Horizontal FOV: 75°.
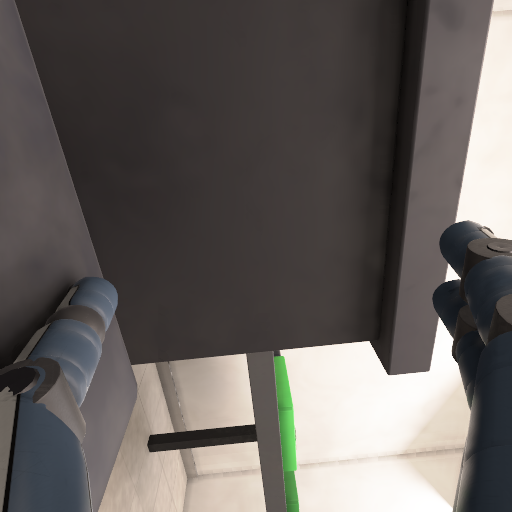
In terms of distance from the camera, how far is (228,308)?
259mm

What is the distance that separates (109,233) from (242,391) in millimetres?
2508

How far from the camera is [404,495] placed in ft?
8.573

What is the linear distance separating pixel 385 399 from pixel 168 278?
2834mm

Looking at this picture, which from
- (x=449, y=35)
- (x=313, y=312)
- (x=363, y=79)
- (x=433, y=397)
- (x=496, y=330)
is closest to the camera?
(x=496, y=330)

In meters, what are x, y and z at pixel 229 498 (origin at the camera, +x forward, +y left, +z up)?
(2.705, 0.214, -1.962)

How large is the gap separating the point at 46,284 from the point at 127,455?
2.024 meters

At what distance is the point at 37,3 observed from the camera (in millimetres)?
175

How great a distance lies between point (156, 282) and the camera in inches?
9.71

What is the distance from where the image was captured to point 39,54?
0.184 metres

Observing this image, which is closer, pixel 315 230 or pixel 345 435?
pixel 315 230

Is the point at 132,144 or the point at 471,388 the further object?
the point at 132,144

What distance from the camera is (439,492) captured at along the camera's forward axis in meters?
2.610

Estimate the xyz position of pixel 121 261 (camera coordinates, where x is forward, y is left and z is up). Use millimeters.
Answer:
(238, 96, -4)

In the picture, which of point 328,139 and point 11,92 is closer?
point 11,92

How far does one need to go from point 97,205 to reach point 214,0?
0.138m

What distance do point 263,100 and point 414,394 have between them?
2.954 meters

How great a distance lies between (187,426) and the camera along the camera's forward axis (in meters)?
2.643

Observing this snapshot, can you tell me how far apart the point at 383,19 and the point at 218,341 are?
240 millimetres

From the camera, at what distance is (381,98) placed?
0.661 feet

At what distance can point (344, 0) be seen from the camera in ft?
0.592

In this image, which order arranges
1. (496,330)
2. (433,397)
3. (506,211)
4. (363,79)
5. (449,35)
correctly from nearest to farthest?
1. (496,330)
2. (449,35)
3. (363,79)
4. (506,211)
5. (433,397)

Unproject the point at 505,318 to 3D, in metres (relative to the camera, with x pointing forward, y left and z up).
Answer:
(0.065, -0.049, -0.012)
